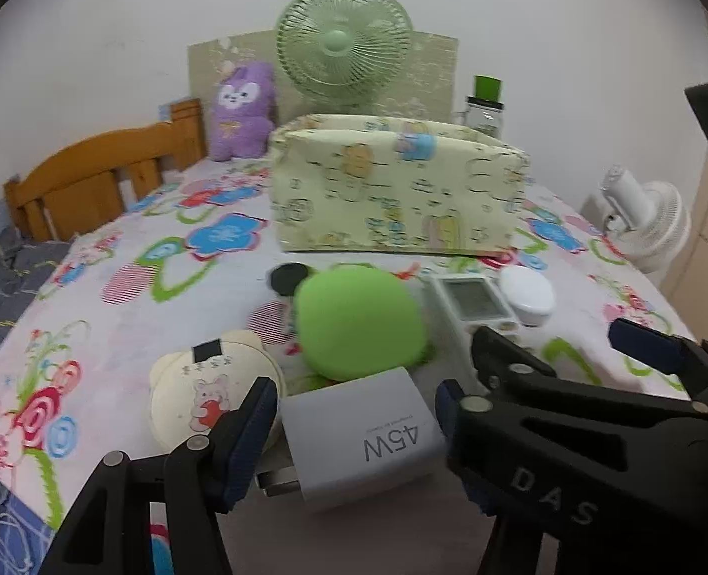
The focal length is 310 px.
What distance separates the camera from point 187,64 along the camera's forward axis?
1.619ft

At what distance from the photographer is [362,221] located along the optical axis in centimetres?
23.2

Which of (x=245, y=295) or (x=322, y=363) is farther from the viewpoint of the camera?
(x=245, y=295)

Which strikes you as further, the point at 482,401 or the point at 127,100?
the point at 127,100

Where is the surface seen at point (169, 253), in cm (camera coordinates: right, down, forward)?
(-17.7, -3.5, 25.6)

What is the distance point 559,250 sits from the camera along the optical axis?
281 millimetres

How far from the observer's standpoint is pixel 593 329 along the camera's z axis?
0.183 m

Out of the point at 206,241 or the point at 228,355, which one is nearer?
the point at 228,355

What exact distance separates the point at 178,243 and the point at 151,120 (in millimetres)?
580

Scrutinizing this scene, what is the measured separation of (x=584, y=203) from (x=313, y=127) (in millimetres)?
814

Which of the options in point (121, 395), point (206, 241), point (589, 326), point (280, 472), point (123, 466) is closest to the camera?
point (123, 466)

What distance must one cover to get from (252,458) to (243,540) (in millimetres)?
49

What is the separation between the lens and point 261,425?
90 millimetres

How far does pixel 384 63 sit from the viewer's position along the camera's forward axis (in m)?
0.364

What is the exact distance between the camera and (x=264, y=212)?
0.325 metres

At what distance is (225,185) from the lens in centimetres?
41.3

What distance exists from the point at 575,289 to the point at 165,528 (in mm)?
329

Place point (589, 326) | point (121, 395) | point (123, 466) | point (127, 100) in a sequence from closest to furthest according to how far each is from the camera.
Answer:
point (123, 466) → point (121, 395) → point (589, 326) → point (127, 100)

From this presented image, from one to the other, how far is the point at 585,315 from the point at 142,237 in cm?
44.5

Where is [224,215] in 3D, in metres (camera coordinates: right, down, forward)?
(-0.147, -0.084, 0.322)

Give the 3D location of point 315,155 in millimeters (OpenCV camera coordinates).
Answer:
(-26, -91, 197)

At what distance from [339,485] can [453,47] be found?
0.751m

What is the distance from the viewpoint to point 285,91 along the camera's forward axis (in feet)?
1.821
